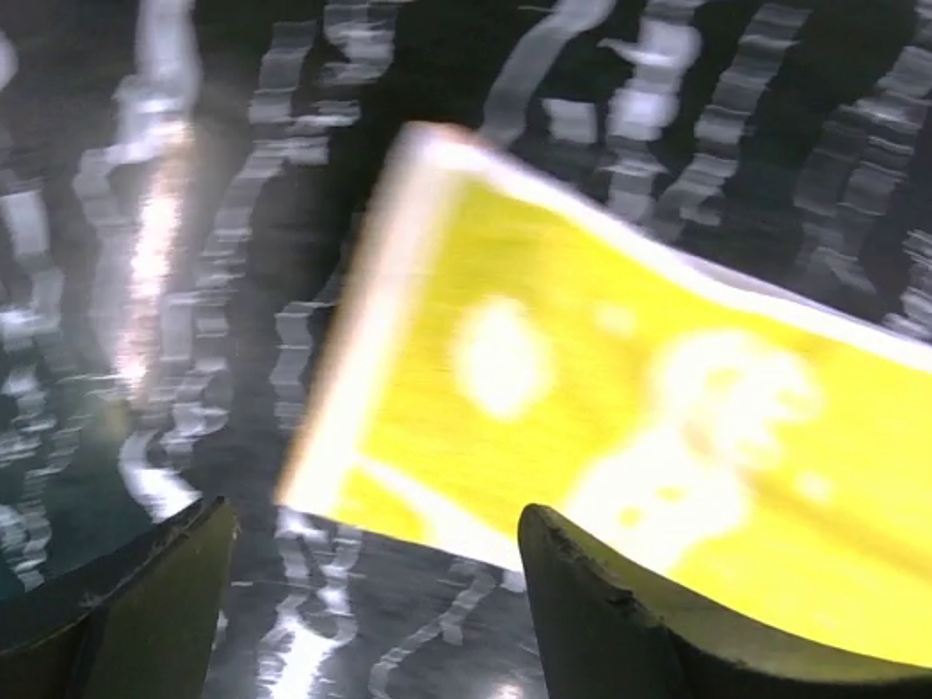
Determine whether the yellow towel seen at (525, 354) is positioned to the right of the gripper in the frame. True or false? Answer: true
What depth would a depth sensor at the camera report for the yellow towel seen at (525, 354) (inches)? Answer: 8.4in
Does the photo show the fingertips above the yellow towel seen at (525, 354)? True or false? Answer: false
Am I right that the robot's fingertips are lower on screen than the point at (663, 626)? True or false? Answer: false
